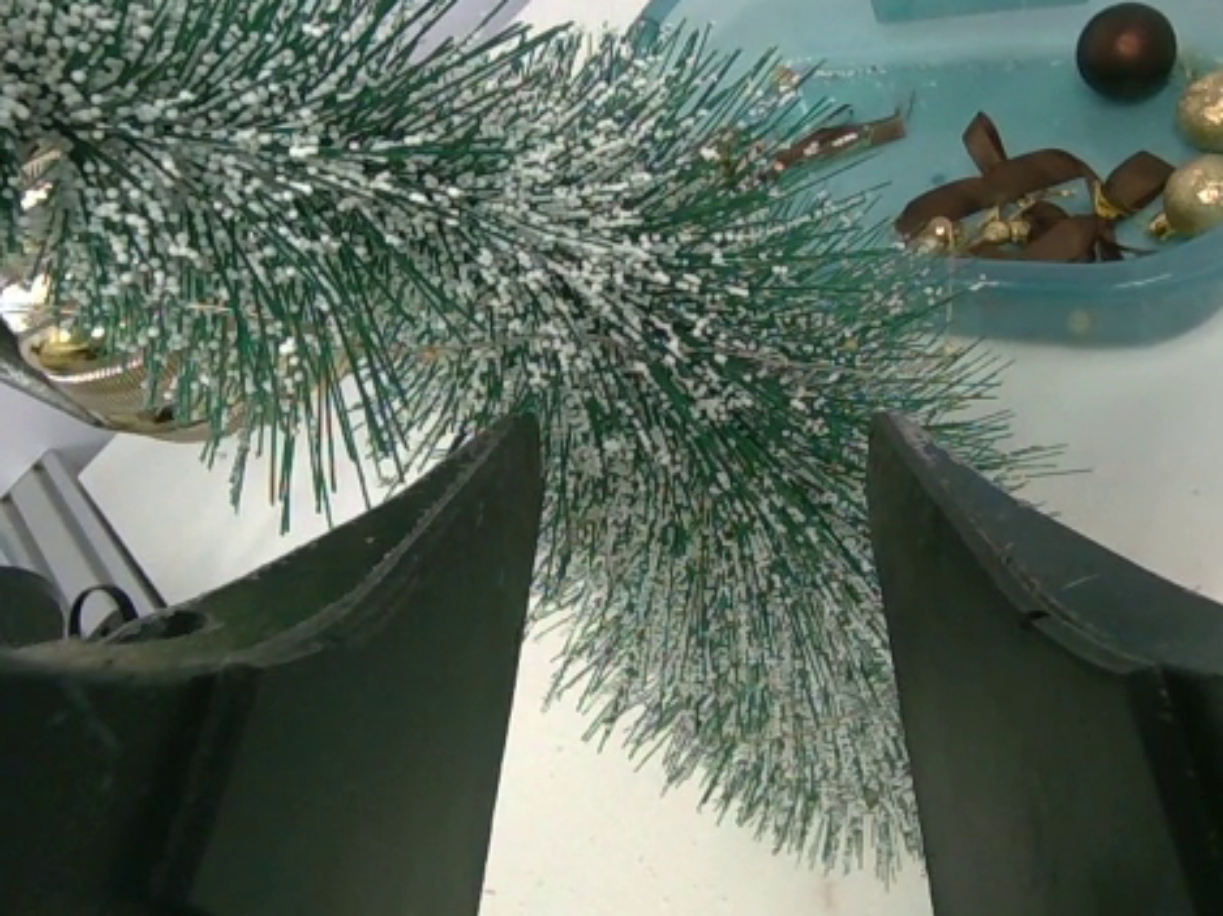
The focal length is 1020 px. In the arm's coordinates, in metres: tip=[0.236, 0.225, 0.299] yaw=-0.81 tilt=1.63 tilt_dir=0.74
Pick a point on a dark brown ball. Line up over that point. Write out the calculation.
Dark brown ball: at (1127, 48)
Going straight down, the gripper lands at: (1047, 894)
Error right in the picture: about 0.126 m
Error up in the picture: about 0.347 m
Picture right, in the arm's axes = (cos(yaw), sin(yaw)) = (cos(-0.81), sin(-0.81)) = (0.689, -0.724)
Picture up, in the arm's axes = (-sin(yaw), cos(yaw)) = (0.724, 0.689)
Move = error right * picture right + error up * picture up = 0.126 * (0.689, -0.724) + 0.347 * (0.724, 0.689) = (0.338, 0.148) m
Goal = tip + move = (0.236, 0.225) + (0.338, 0.148) = (0.574, 0.373) m
Distance to move = sqrt(0.338^2 + 0.148^2) = 0.369 m
Lined up already (within 0.02 m)? 0.369 >= 0.02, so no
